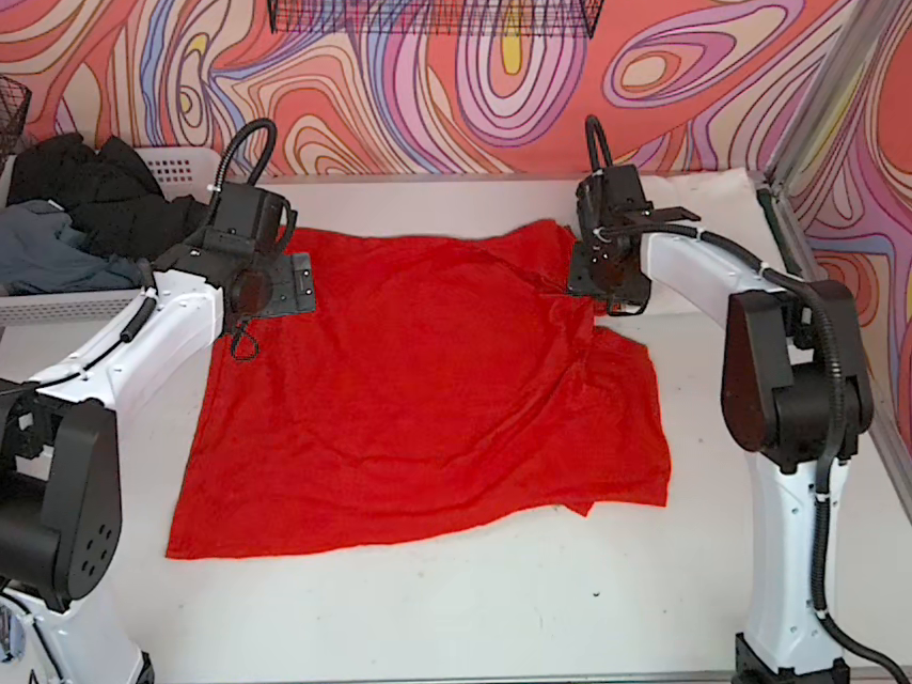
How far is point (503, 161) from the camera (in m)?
1.279
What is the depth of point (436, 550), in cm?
87.1
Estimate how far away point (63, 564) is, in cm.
47.3
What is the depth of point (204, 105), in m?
1.186
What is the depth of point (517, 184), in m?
1.272
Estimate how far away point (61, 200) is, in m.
1.074
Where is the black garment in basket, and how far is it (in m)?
(112, 196), 1.079 m
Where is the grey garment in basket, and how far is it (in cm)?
(31, 249), 101.0 cm
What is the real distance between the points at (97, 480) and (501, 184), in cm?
91.6
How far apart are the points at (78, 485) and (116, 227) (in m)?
0.580
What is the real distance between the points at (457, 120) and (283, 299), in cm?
49.8
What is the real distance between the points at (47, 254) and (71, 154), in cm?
16.5
